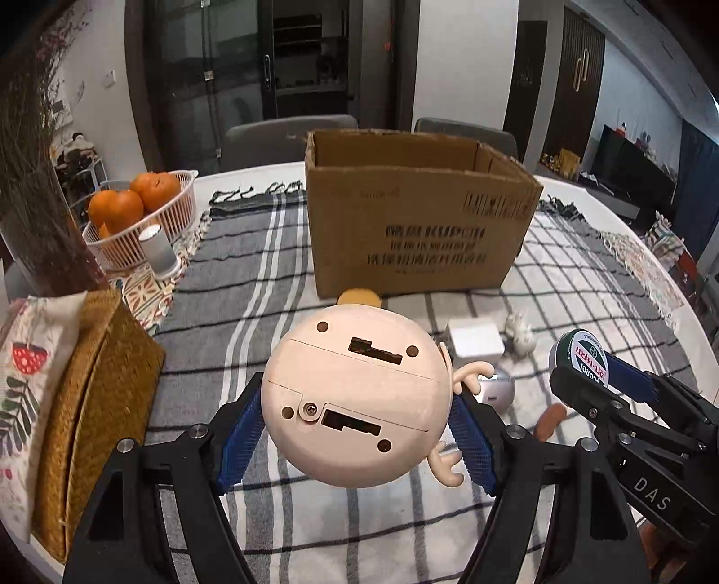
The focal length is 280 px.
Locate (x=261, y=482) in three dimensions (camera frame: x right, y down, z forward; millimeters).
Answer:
(-75, 139, 177)

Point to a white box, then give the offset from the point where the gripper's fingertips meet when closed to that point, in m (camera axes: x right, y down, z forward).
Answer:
[475, 343], offset (0.113, 0.001, 0.113)

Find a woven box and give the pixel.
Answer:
(90,395)

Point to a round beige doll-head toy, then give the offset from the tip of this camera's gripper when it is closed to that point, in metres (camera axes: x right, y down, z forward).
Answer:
(354,399), offset (0.000, -0.005, -0.046)

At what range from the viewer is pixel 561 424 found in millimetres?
201

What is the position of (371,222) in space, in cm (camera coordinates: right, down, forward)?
(1.3, -7.2, 23.1)

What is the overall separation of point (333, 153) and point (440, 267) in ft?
0.627

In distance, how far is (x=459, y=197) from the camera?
0.714 feet

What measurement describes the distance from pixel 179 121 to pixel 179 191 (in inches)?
53.42

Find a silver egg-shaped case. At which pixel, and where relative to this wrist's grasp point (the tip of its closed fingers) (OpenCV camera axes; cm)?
(496, 391), offset (11.8, 3.7, 7.3)

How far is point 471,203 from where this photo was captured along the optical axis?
22.2cm

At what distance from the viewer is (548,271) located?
355mm

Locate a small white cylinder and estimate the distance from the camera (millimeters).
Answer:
(157, 249), 298 millimeters

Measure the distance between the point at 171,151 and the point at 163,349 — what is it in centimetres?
165.8

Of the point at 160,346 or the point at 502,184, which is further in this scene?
the point at 160,346

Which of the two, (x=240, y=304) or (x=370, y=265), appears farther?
(x=240, y=304)

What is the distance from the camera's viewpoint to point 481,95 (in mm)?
1085

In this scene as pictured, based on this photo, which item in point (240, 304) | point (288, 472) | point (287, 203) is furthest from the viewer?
point (287, 203)

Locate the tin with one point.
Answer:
(584,359)

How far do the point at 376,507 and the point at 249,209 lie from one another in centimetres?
47.6

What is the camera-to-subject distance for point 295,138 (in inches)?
23.38

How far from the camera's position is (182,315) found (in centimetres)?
28.4

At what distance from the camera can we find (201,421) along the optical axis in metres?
0.206
